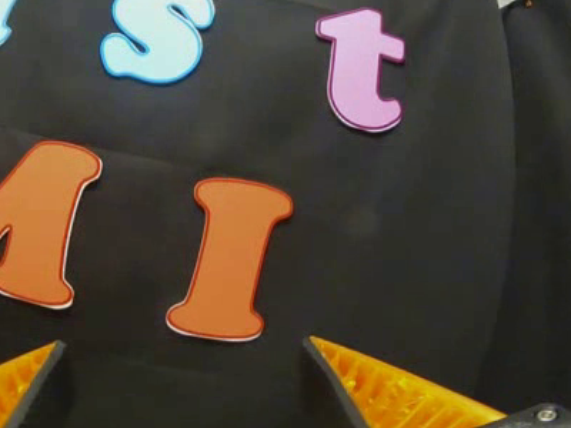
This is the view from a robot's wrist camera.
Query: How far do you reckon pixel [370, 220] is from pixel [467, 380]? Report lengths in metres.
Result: 0.439 metres
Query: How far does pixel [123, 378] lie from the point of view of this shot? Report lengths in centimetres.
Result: 70.4 centimetres
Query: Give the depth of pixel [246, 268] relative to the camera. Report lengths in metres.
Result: 0.773 metres
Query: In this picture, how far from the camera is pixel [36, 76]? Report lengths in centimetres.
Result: 68.6 centimetres
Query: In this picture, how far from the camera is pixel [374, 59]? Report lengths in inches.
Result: 34.5 inches
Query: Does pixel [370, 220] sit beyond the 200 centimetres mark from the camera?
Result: No
